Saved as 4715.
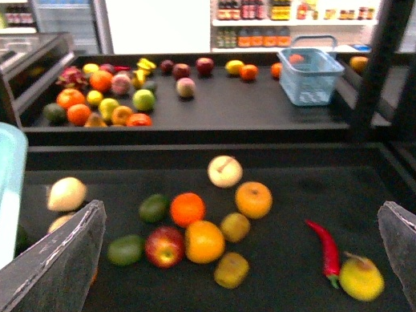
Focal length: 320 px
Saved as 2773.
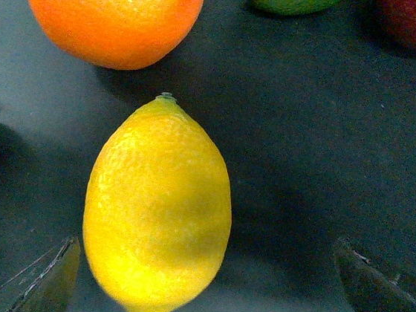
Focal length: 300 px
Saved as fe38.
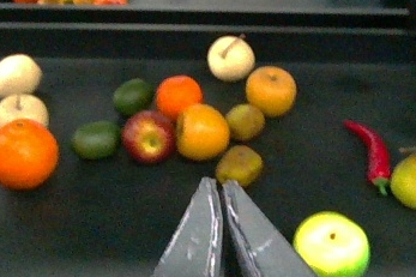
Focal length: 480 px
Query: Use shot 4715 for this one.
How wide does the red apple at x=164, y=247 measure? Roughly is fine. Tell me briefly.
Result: Just about 84 mm.
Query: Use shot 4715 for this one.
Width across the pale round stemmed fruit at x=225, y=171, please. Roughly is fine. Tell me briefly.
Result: Around 100 mm, I'd say.
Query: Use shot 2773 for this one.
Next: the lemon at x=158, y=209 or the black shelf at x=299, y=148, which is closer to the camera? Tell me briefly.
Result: The lemon is nearer.
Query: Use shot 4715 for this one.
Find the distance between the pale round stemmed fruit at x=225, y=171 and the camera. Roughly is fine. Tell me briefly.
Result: Depth: 905 mm.
